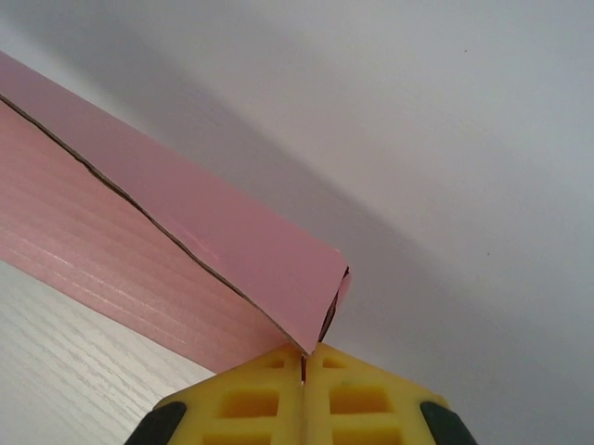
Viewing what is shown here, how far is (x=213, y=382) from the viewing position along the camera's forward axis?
0.234ft

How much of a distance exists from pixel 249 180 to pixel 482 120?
0.511 feet

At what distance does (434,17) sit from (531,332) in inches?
8.48

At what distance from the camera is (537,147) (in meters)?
0.233

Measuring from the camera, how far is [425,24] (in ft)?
0.820

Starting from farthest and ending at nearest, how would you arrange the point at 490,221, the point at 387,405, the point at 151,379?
the point at 490,221 → the point at 151,379 → the point at 387,405

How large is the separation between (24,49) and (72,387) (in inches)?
8.09

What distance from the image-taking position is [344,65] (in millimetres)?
238

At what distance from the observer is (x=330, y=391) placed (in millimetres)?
69

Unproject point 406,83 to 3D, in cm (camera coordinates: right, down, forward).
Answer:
(7.1, -9.1, 23.8)

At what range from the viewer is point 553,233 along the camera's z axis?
219 mm

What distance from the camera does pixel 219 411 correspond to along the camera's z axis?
0.065 m

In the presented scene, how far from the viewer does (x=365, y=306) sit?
0.202 meters

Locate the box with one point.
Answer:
[213, 241]

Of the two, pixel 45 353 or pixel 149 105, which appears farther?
pixel 149 105

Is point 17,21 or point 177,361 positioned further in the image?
point 17,21

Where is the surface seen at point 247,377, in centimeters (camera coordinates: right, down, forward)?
(-1.0, 3.1, 7.3)

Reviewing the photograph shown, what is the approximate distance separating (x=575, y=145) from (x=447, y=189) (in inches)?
3.79
